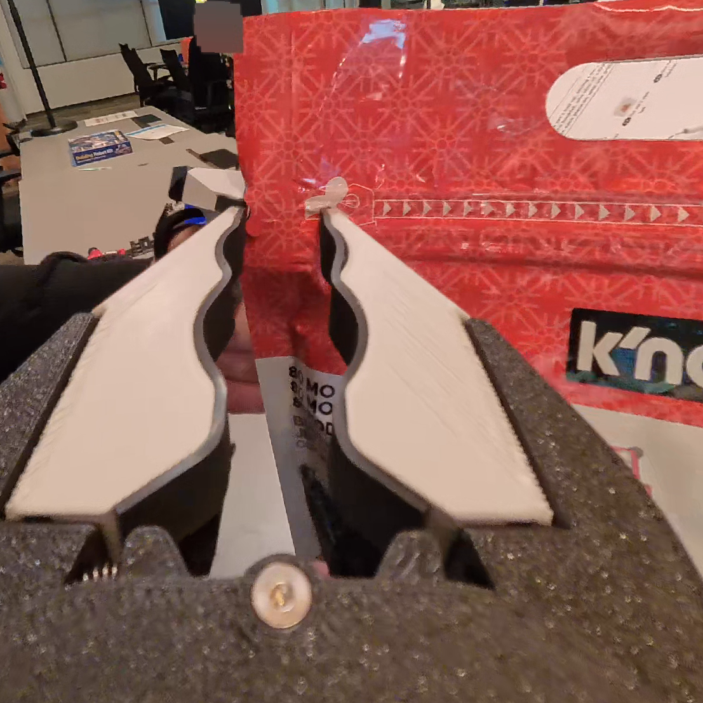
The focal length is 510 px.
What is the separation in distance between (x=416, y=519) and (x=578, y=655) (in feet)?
0.069

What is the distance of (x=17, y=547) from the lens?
59 millimetres

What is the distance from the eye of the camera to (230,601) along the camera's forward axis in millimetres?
54

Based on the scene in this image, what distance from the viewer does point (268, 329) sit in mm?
158

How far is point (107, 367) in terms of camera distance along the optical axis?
80 mm

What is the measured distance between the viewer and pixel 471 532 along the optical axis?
2.70 inches

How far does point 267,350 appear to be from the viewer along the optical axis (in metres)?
0.161

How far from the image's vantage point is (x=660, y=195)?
13.5 cm

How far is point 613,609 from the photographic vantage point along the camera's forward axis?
0.064m

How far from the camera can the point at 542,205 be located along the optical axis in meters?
0.138

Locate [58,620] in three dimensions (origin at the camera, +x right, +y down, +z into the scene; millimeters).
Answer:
(-29, 25, 51)

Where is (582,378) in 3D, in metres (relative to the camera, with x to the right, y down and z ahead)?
(0.061, 0.005, 0.153)

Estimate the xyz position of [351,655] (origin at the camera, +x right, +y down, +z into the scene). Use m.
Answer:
(-0.001, 0.027, 0.053)
